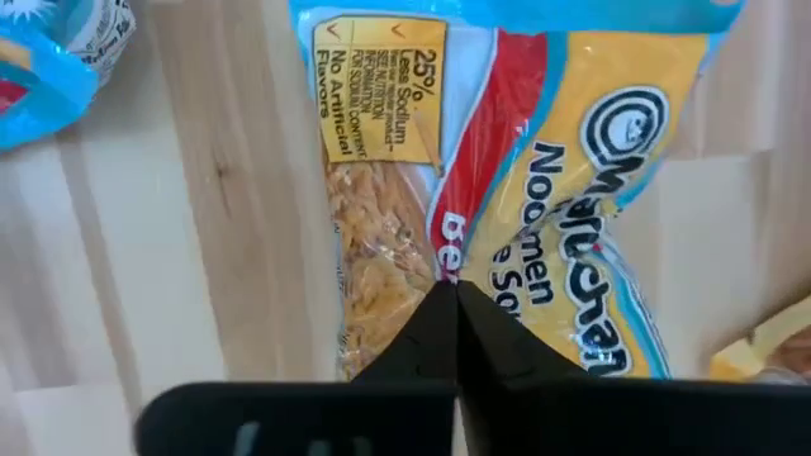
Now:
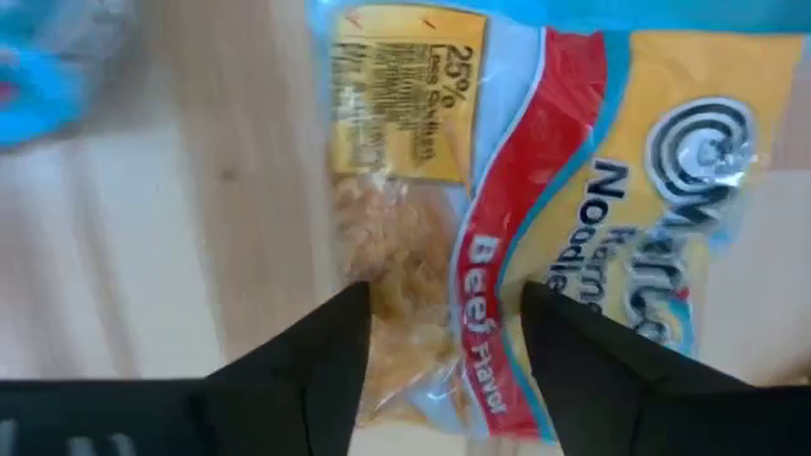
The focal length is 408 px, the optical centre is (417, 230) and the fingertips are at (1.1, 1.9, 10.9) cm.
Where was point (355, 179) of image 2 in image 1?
[346, 166]
